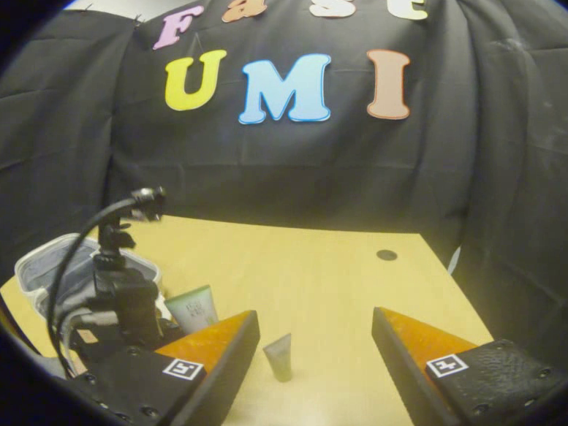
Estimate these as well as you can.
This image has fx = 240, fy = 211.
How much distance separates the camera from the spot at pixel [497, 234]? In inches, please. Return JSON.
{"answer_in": 19}
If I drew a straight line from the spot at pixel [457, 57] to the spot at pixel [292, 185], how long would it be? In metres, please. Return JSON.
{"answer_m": 0.87}
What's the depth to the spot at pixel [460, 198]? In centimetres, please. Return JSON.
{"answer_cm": 65}
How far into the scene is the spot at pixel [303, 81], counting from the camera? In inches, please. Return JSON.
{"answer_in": 27}
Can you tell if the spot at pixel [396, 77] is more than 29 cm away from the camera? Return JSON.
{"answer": true}
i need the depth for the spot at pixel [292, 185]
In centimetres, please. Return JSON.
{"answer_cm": 80}
